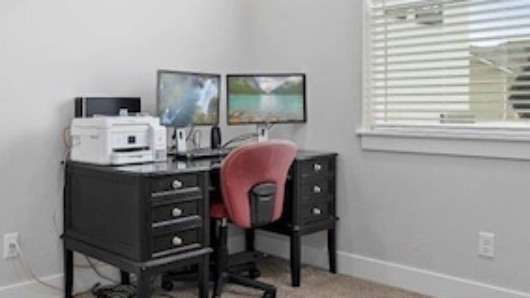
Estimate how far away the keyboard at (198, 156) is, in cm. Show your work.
Endpoints: (172, 155), (227, 155)
Real span ≈ 31.4 cm
Apparent span = 227 - 172 = 55 px
Focal length ≈ 590 px
Depth = focal length · real span / apparent span = 590 · 31.4 / 55 = 336.8 cm
